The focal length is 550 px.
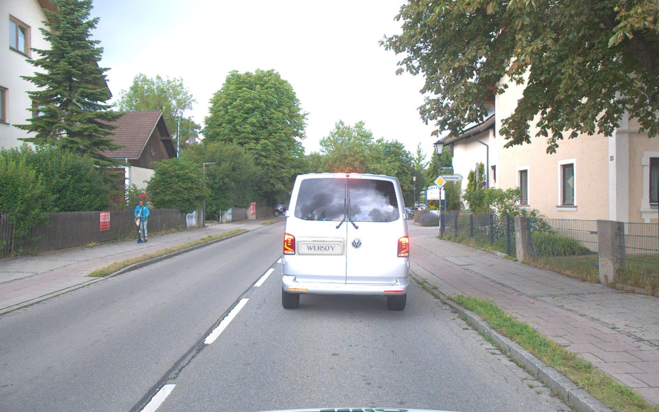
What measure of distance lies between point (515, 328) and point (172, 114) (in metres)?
48.5

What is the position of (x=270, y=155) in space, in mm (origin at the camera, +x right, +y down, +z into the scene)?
(-6219, -4354, 53441)

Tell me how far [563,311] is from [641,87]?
27.9 ft

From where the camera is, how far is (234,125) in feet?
175

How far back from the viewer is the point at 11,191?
1354cm

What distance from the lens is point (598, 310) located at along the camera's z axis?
743 cm

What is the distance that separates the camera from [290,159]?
55999 mm

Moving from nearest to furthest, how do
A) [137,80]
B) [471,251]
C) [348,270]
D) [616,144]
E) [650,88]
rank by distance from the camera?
[348,270] → [650,88] → [616,144] → [471,251] → [137,80]

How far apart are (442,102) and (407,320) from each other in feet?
16.1

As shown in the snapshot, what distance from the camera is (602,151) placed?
55.5ft

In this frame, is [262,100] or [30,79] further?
[262,100]

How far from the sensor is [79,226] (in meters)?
17.1

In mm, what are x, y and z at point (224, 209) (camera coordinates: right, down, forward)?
(-8213, 466, 41346)

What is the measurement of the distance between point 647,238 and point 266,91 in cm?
4462

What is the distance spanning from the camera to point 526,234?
14288mm

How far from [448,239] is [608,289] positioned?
45.8ft

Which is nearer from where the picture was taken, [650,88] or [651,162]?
[650,88]

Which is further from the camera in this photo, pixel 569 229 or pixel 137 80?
pixel 137 80

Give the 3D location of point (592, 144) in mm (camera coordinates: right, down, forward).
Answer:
(8116, -1758, 17442)

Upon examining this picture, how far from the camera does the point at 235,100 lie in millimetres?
54895

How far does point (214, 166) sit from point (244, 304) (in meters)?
32.6

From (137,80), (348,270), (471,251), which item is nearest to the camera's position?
(348,270)

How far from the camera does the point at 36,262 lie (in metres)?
13.3
